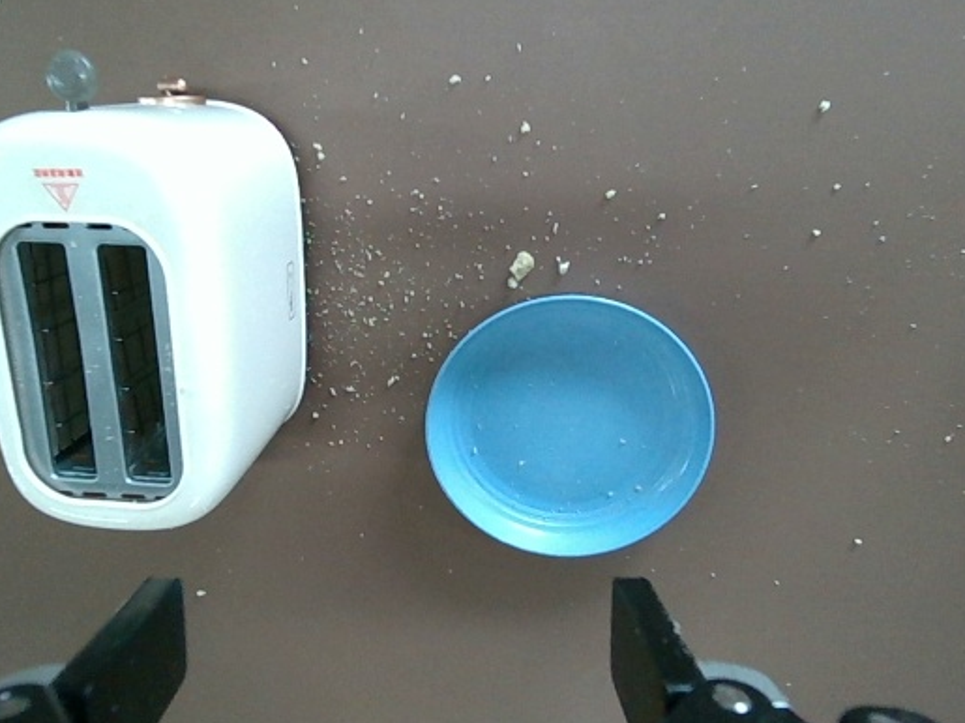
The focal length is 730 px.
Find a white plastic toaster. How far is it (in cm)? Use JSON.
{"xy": [133, 231], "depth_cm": 33.7}
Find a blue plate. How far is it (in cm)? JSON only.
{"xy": [572, 413], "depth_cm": 51.4}
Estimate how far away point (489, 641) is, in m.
0.583
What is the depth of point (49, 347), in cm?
37.5
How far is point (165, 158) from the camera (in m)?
0.333
